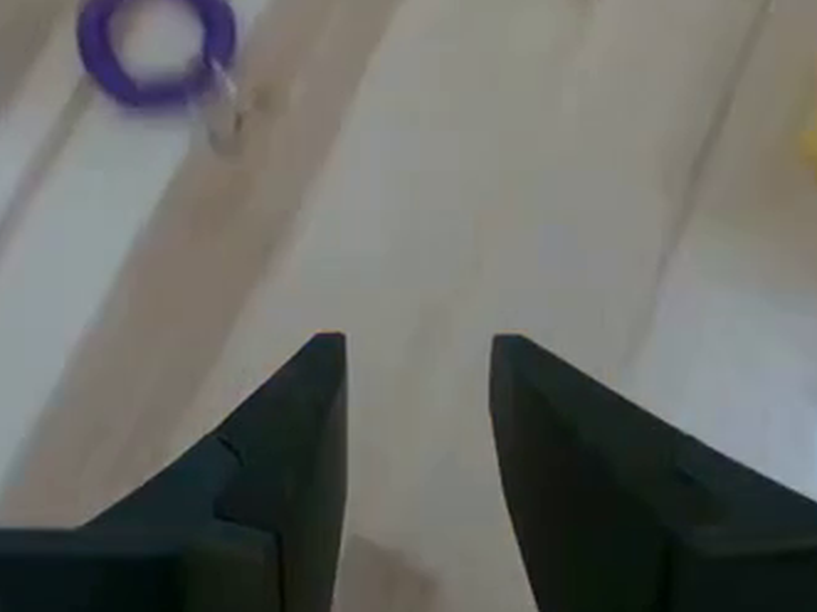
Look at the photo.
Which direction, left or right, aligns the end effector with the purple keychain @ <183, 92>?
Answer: left
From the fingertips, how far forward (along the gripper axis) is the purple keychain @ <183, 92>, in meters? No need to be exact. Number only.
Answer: 0.14
